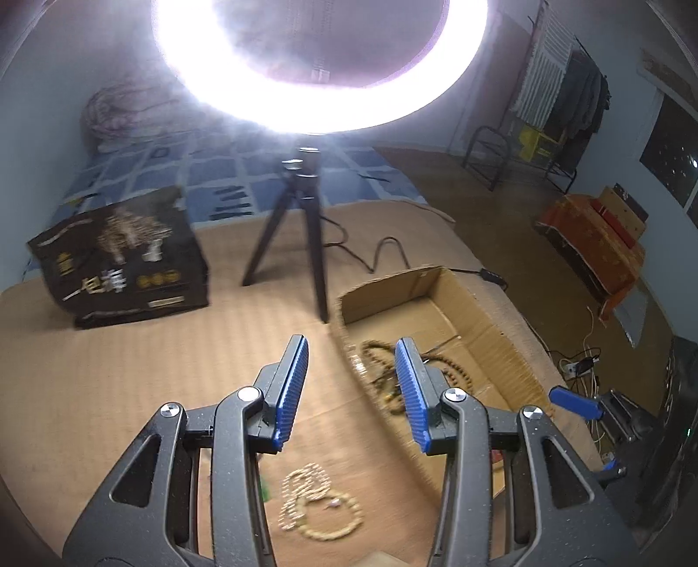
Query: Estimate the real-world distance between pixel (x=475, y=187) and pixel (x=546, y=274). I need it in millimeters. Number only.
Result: 744
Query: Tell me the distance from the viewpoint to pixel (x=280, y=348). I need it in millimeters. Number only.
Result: 295
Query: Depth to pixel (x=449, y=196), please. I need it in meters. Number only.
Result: 1.367
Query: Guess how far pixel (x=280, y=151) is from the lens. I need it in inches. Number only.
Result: 26.2
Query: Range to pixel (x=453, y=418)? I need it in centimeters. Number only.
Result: 7.1
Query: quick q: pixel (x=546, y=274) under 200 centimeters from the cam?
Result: yes
